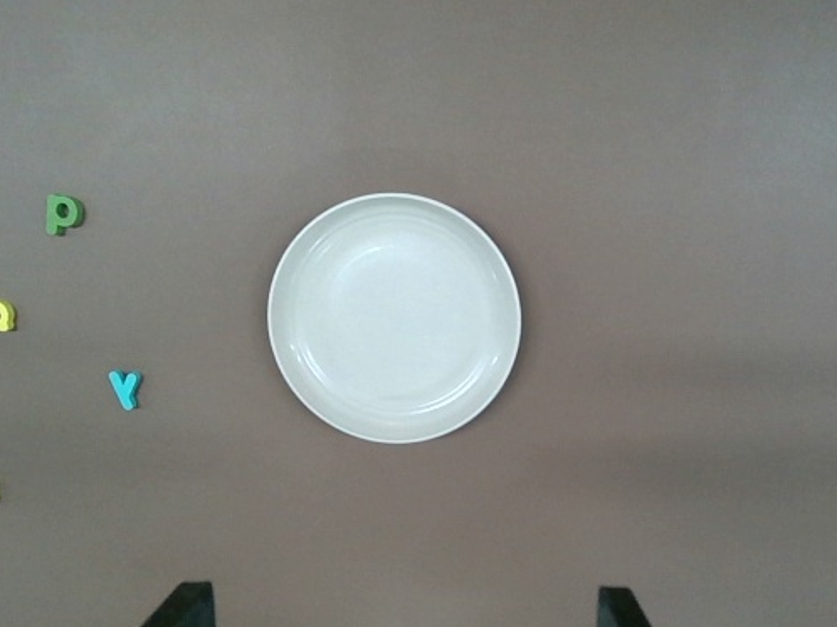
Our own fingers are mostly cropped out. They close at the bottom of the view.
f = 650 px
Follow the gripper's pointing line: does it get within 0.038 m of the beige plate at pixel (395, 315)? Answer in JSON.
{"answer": false}
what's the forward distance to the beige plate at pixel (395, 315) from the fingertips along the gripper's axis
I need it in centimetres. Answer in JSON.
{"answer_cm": 37.5}
